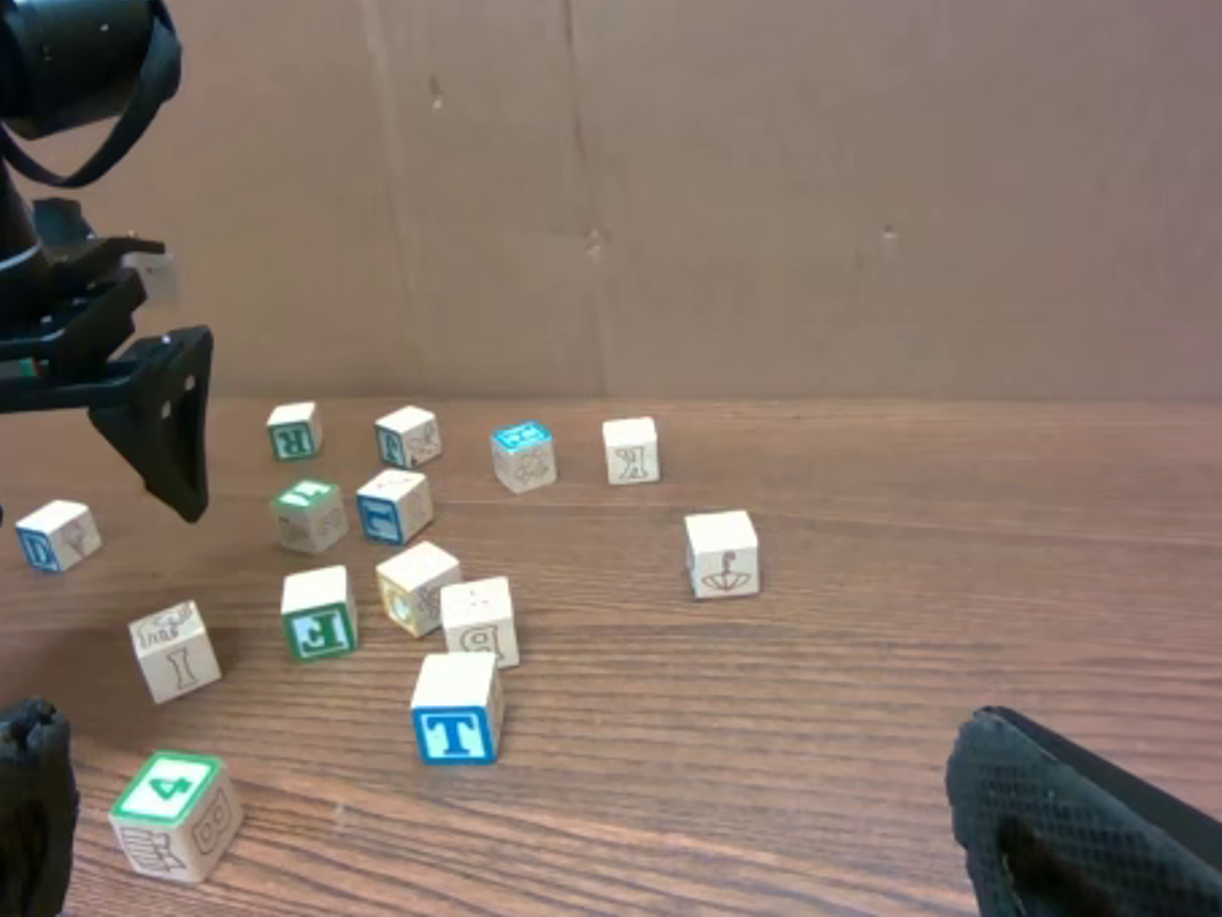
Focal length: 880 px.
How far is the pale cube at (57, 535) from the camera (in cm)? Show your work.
Actual size: about 4.1 cm
Opposite edges: (24, 553), (89, 520)
Size in the image = sqrt((89 - 24)^2 + (553 - 520)^2) = 73 px
Depth = focal length * actual size / size in the image = 880 * 4.1 / 73 = 49.4 cm
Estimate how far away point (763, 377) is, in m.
0.60
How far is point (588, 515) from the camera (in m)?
0.50
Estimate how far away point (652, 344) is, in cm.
61.9
